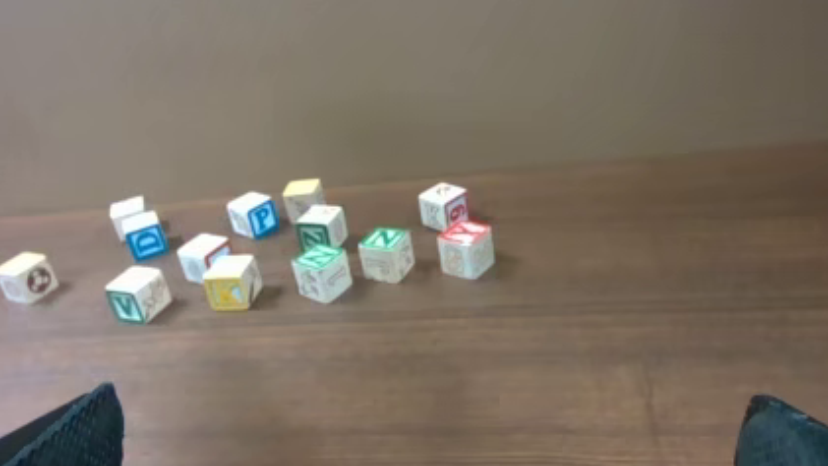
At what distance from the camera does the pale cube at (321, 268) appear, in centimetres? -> 45.7 cm
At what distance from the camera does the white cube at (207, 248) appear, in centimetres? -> 50.4 cm
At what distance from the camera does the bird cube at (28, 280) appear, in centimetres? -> 52.0 cm
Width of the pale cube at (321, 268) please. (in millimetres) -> 40 mm
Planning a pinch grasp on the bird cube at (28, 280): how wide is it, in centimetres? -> 4.1 cm
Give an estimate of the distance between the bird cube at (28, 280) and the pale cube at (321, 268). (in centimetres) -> 26.1 cm
